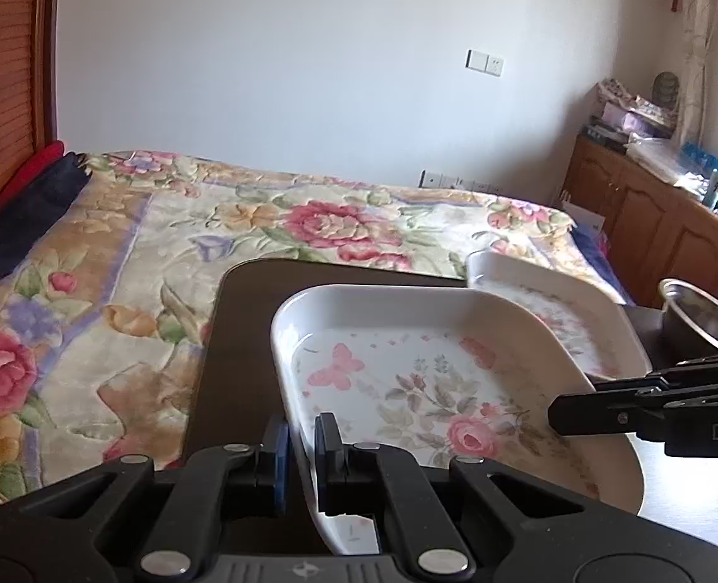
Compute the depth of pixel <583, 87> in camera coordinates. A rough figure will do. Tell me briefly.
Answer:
It's 1904 millimeters away.
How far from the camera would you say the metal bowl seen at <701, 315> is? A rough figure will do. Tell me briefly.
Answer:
It's about 385 millimeters away.
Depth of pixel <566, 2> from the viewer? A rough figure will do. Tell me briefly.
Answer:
Roughly 1681 millimeters.
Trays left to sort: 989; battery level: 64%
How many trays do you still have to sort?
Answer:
989 trays
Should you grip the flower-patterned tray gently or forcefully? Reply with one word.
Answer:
Gently
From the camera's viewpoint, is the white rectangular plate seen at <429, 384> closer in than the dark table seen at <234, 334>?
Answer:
Yes
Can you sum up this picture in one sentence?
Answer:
A black gripper holds the edge of a white tray with a flower pattern over a table, with a flowery bedspread behind it.
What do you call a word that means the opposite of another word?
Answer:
A word with the opposite meaning is called an antonym.
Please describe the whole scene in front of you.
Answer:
My black gripper is at the rim of a white tray decorated with pink flowers, and a similar tray sits behind it on a table. A metal bowl is at the right, near part of another black gripper. Beyond the table are a bed with a floral cover, a pale wall and a wooden cabinet with items piled on top.
